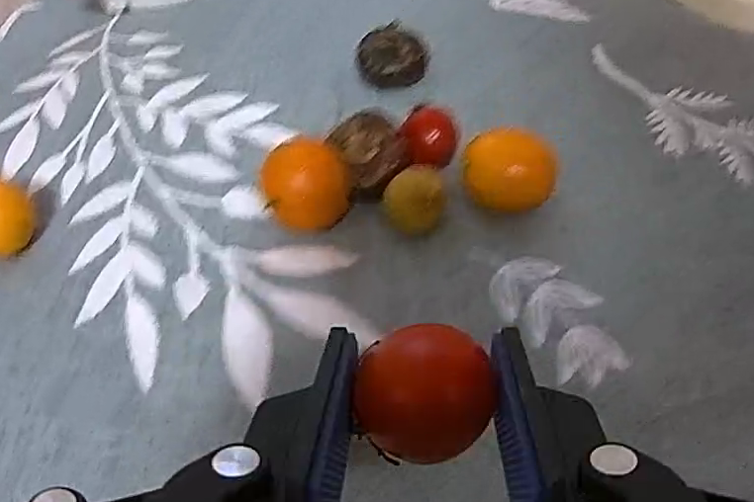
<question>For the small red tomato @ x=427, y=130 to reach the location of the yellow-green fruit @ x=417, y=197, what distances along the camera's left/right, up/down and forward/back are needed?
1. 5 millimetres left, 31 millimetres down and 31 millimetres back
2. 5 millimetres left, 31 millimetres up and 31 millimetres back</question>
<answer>1</answer>
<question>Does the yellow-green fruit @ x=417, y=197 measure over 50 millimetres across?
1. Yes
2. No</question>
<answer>2</answer>
